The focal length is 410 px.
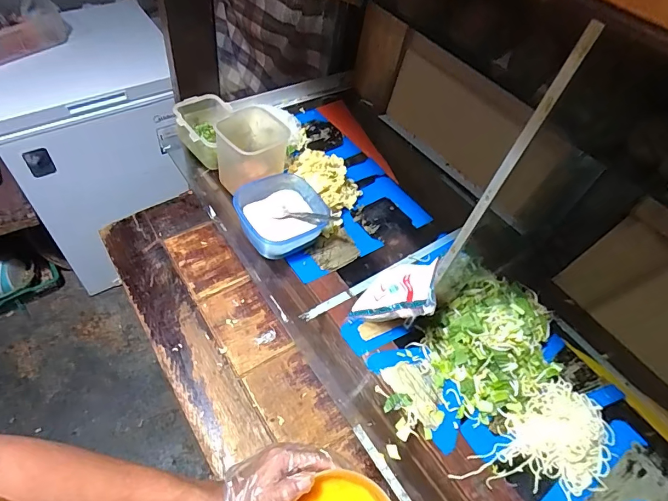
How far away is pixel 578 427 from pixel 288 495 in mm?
326

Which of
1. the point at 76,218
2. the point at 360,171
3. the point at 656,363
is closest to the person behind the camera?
the point at 656,363

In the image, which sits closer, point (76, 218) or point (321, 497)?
point (321, 497)

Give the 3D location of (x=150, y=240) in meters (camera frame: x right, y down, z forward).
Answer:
(-0.351, -0.019, 0.755)

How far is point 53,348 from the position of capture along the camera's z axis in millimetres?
1436

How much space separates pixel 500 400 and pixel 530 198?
0.32 m

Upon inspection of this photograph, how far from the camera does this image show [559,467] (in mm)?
487

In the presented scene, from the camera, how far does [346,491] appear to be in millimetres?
485

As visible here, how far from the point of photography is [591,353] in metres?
0.60

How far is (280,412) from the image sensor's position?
605 millimetres

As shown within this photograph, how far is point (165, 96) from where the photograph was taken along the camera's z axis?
1.15 metres

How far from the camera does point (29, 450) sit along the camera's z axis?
371 mm

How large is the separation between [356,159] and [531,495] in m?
0.56

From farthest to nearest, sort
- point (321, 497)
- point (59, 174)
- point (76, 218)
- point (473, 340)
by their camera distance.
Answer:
point (76, 218) → point (59, 174) → point (473, 340) → point (321, 497)

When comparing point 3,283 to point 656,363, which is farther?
point 3,283

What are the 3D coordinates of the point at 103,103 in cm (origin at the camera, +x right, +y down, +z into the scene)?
(-63.2, -40.2, 107.2)

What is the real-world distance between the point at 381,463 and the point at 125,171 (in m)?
1.12

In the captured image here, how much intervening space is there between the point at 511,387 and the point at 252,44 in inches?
48.04

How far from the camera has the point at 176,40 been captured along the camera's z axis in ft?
2.14

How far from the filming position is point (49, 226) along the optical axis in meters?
1.23

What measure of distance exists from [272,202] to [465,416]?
392mm

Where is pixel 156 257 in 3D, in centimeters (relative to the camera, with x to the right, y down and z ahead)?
(-33.0, 1.4, 73.4)

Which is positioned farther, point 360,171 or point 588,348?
point 360,171
